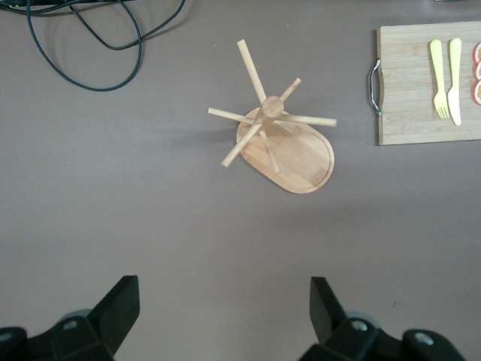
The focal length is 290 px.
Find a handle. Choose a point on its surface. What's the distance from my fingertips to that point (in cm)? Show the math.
Where the fingertips would meet: pixel (224, 293), depth ≈ 16.4 cm
Handle: pixel (434, 45), depth ≈ 58.4 cm
Forward = object depth - fingertip depth = 58.4 - 16.4 = 42.0 cm
Right of the fingertips ≈ 39.9 cm
Down from the fingertips ≈ -34.2 cm
Total distance = √(forward² + right² + down²) = √(42.0² + 39.9² + (-34.2)²) = 67.3 cm
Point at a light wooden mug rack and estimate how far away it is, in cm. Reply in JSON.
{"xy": [289, 152], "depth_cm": 60.7}
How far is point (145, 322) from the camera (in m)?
0.64
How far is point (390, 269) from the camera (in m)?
0.65
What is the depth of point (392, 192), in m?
0.63
